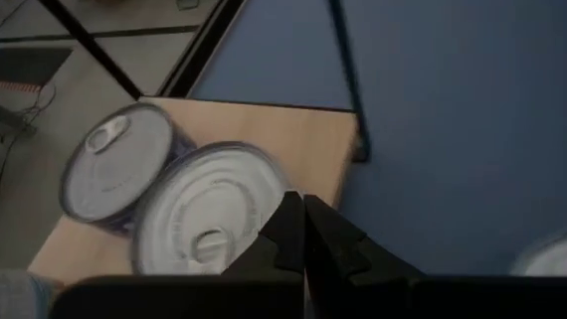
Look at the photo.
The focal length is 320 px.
Question: What's the z-distance of the point at [168, 143] from the camera? Reply in plain English.
Answer: In this image, the depth of the point at [168, 143] is roughly 18.7 cm.

Question: Is the point at [177, 283] more in the foreground than the point at [75, 96]? Return a boolean.
Answer: true

Question: The point at [168, 143] is how far from the point at [381, 154]? Reply in plain English.
Answer: The distance of the point at [381, 154] from the point at [168, 143] is about 13.8 cm.

Question: From the viewpoint of this shot, is the point at [381, 154] under 30 cm away? Return a boolean.
Answer: true

Question: Which is the far one, the point at [382, 204] or the point at [453, 257]? Reply in plain English.
Answer: Between the point at [382, 204] and the point at [453, 257], the more distant from the lens is the point at [382, 204].

